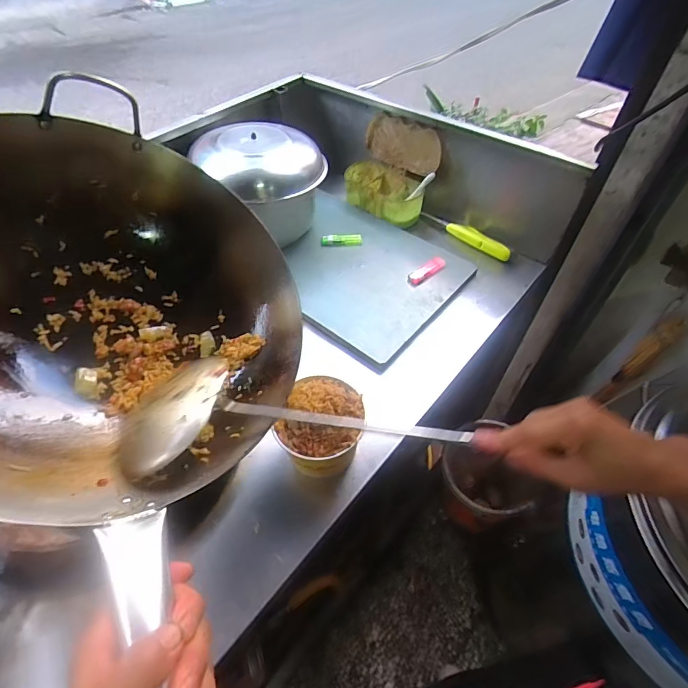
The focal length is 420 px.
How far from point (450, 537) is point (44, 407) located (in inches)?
43.80

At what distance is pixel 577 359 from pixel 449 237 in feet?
1.309

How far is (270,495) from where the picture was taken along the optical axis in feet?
1.770

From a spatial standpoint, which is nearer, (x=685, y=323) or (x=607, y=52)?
(x=685, y=323)

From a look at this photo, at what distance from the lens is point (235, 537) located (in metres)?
0.510

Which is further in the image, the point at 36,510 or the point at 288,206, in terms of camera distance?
the point at 288,206

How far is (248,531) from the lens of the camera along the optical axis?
51.3 centimetres

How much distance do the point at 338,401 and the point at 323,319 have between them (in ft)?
0.736

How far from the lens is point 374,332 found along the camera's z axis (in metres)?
0.679

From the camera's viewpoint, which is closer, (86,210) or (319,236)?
(86,210)

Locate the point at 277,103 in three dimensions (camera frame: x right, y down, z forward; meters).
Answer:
(-0.135, -0.488, 0.856)

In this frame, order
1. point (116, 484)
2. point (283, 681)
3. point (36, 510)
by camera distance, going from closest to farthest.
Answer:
point (36, 510), point (116, 484), point (283, 681)

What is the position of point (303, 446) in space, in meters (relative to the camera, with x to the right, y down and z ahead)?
(-0.047, 0.120, 0.492)

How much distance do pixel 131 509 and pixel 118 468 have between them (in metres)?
0.061

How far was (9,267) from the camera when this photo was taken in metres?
0.402

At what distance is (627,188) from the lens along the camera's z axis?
631 millimetres

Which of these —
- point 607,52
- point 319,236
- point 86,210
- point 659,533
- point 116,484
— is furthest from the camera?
point 607,52

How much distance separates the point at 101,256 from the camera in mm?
456

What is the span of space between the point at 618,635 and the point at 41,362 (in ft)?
2.640

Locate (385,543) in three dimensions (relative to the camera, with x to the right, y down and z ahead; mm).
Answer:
(116, 560, 1185)

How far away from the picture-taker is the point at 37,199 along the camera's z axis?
41.1 cm

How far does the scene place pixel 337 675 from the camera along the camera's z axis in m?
1.021

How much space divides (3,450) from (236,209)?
30.9 cm
